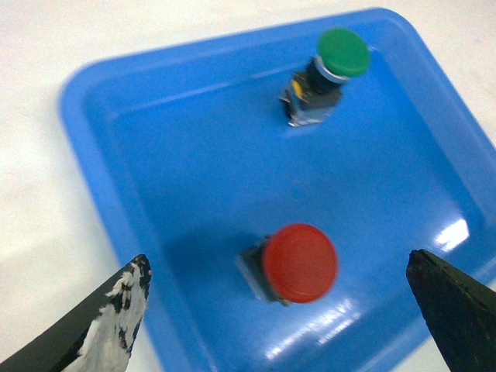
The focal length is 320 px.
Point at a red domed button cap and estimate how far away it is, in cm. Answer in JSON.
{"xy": [300, 257], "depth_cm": 15.4}
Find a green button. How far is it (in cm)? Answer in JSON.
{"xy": [343, 50], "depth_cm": 20.5}
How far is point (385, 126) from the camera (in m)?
0.30
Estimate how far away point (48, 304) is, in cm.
18.3
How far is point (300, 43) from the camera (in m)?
0.27
